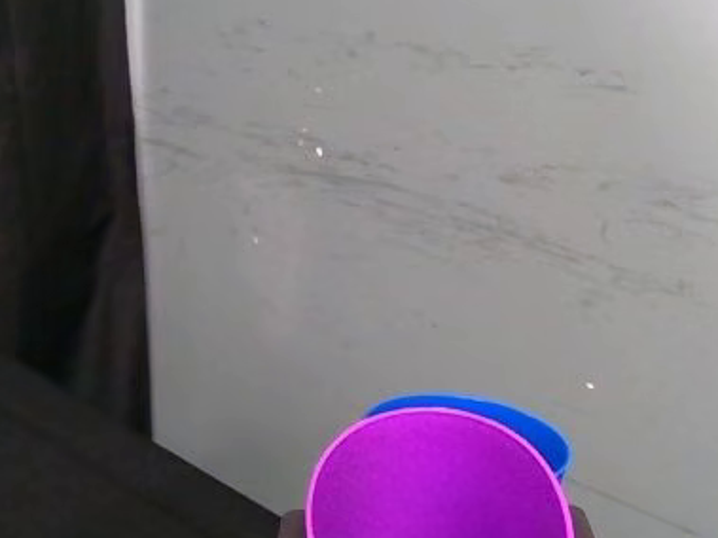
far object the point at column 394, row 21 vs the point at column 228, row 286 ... the point at column 228, row 286
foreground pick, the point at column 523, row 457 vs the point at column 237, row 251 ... the point at column 523, row 457
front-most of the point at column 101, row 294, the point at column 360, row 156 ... the point at column 360, row 156
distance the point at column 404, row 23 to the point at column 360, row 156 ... 12.9cm
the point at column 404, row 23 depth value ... 67.1cm
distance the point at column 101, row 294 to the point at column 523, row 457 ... 88.0cm
